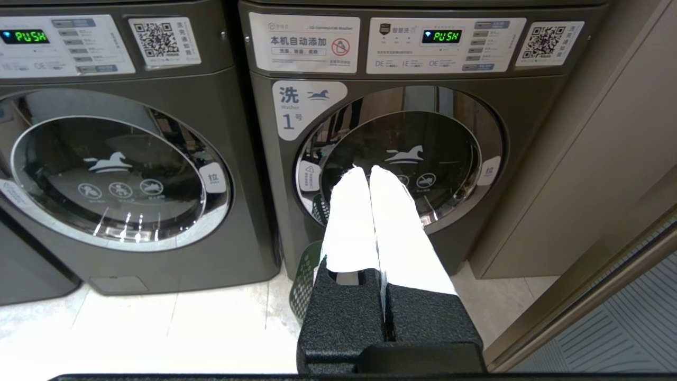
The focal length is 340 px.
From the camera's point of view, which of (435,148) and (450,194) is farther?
(450,194)

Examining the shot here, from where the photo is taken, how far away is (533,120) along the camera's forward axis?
0.80 meters

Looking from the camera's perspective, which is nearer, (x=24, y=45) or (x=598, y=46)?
(x=24, y=45)

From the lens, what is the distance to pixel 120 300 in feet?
4.12

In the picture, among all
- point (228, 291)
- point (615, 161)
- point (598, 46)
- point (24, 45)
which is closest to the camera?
point (24, 45)

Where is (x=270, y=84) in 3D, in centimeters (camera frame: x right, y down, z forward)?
(-13.6, -21.0, 68.6)

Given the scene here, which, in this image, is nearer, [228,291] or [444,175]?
[444,175]

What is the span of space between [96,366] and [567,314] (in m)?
1.33

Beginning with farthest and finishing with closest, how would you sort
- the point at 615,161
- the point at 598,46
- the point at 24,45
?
the point at 615,161 > the point at 598,46 > the point at 24,45

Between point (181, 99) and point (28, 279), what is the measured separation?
0.95 metres

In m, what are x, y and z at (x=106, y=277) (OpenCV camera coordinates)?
(-0.781, 0.290, 1.149)

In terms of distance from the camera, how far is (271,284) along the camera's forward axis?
1.31 metres

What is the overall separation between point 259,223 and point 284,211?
0.382 ft

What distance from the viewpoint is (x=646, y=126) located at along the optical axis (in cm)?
81.1

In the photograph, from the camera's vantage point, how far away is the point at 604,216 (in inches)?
42.63

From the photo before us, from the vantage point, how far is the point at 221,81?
700 mm

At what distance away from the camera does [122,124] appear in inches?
29.12

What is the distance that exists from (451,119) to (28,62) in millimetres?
822

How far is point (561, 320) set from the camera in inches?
25.15

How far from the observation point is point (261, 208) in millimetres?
1023

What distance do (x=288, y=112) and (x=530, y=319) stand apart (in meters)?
0.77

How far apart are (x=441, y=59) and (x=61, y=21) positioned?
0.66 metres

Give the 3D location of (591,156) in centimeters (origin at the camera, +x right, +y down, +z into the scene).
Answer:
(64.7, -8.6, 87.4)
